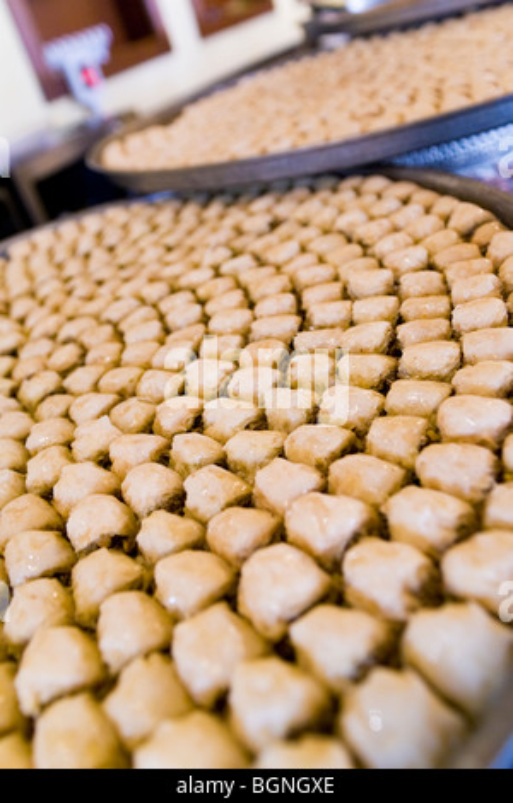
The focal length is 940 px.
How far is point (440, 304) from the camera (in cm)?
43.5
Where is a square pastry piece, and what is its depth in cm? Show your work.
Location: (399, 723)
Edge pixels: (344, 704), (457, 742)
Apparent size = √((457 − 344)² + (742 − 704)²) = 119 px
True size ≈ 4.0 cm
Depth = focal length × true size / apparent size = 940 × 4.0 / 119 = 31.6 cm
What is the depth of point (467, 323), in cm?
41.8
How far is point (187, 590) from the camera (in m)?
0.36
